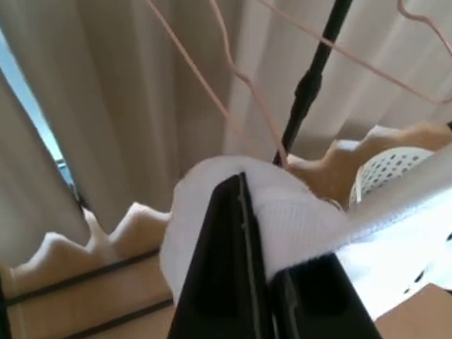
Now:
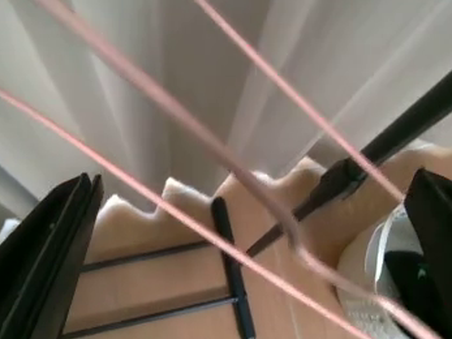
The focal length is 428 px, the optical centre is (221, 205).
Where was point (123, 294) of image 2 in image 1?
[152, 282]
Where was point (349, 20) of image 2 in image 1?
[297, 15]
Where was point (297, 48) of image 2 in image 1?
[265, 45]
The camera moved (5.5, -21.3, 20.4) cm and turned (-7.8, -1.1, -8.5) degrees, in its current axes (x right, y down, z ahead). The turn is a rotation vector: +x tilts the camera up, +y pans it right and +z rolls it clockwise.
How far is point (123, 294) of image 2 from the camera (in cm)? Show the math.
Same point in image 1: (152, 282)
Lens distortion: small
Corrected for the turn = (152, 282) rotated by (7.8, 1.1, 8.5) degrees = (155, 213)
Parallax in y = 213 - 294 = -81 px
Pixels from centre = 213 - 205 = 8 px
Depth = (focal length * move down - pixels from centre * move ahead) / parallax = (428 * (-21.3) - 8 * 20.4) / (-81) = (-9116.4 - 163.2) / (-81) = -9279.6 / (-81) = 114.6 cm
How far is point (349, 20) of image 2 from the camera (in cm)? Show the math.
Same point in image 1: (297, 15)
Lens distortion: small
Corrected for the turn = (297, 15) rotated by (7.8, 1.1, 8.5) degrees = (345, -45)
Parallax in y = -45 - 20 = -65 px
Pixels from centre = -45 - 205 = -250 px
Depth = (focal length * move down - pixels from centre * move ahead) / parallax = (428 * (-21.3) - (-250) * 20.4) / (-65) = (-9116.4 - (-5100)) / (-65) = -4016.4 / (-65) = 61.8 cm
